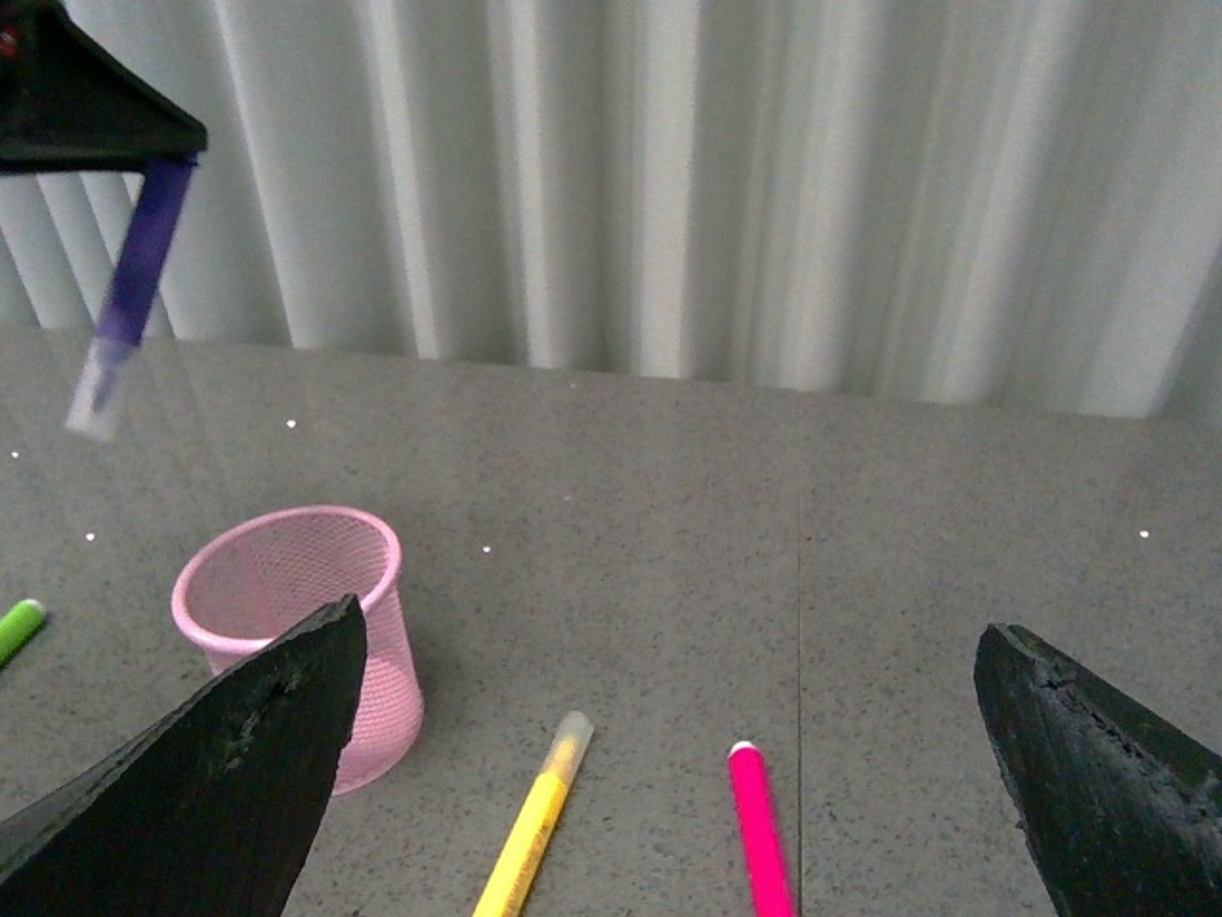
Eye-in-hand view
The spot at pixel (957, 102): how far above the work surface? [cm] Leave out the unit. 22.9
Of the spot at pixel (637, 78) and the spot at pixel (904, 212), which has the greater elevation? spot at pixel (637, 78)
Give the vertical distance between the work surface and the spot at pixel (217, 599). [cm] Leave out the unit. 7.8
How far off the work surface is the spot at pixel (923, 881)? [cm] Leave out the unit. 0.0
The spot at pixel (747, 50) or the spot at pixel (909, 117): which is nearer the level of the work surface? spot at pixel (909, 117)
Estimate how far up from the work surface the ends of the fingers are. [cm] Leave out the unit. 22.2
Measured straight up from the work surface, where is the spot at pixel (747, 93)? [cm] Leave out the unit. 23.1
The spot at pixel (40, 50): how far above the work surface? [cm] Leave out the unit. 28.2
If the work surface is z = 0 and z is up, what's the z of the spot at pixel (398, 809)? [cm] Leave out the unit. 0.0
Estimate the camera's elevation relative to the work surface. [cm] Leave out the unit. 29.4
